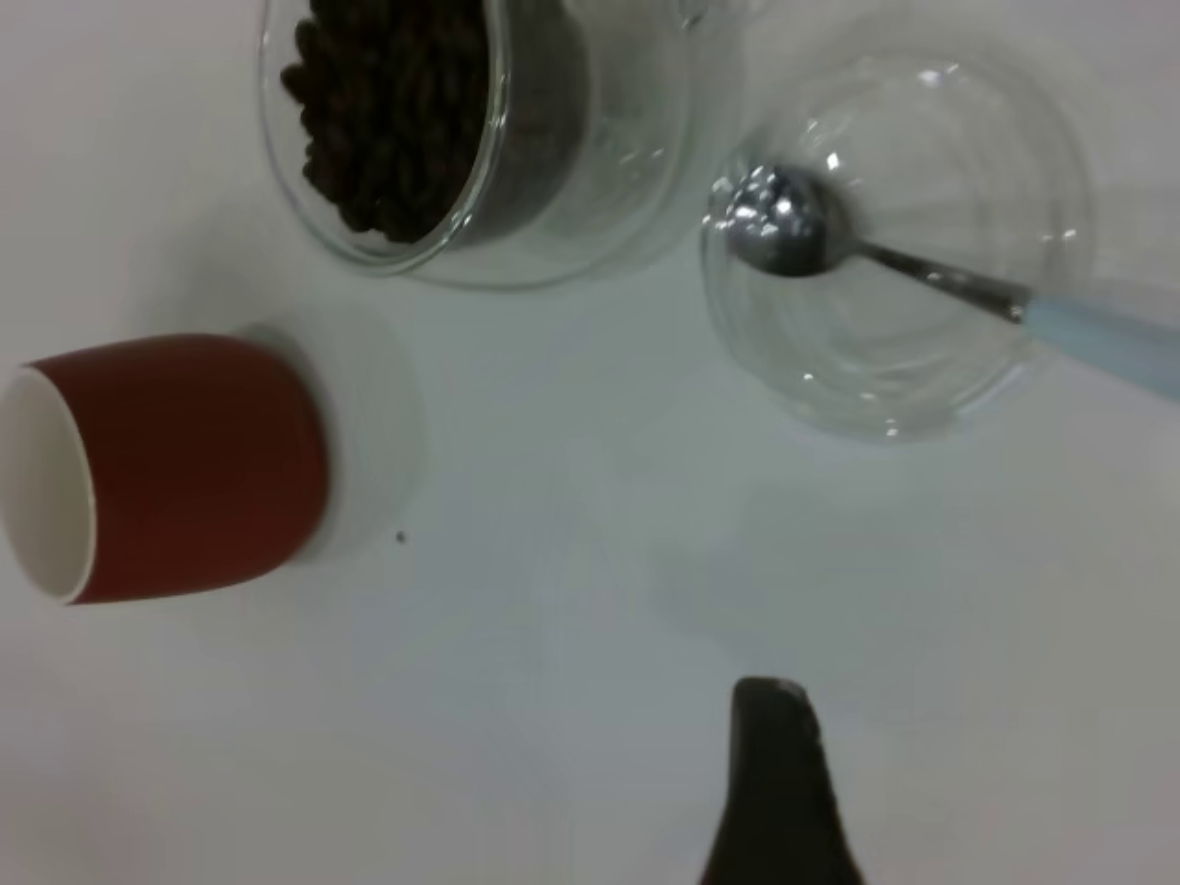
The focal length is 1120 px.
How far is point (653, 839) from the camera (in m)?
0.341
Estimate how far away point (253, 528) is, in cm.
39.4
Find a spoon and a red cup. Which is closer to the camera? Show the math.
Spoon: at (793, 229), depth ≈ 27.9 cm
Red cup: at (166, 460), depth ≈ 36.5 cm
Compare the depths: 27.9 < 36.5
Answer: spoon
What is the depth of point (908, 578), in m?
0.275
